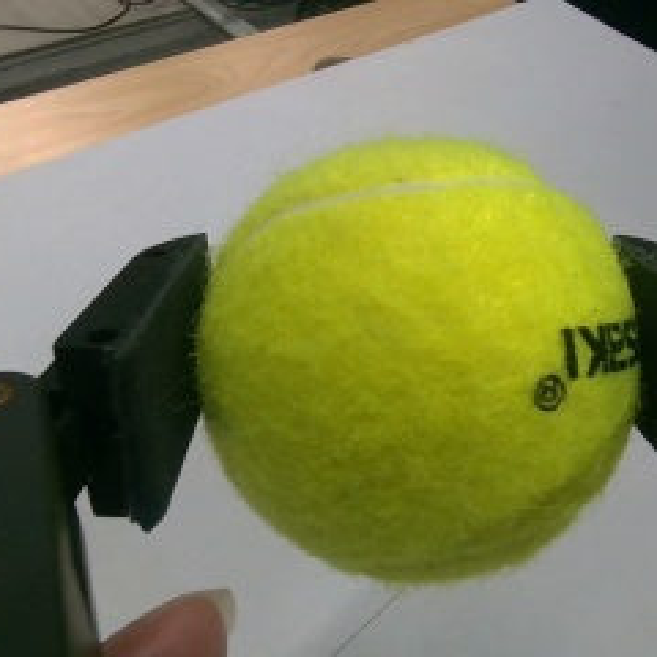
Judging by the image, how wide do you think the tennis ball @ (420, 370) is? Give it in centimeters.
The tennis ball @ (420, 370) is roughly 6.5 cm across.
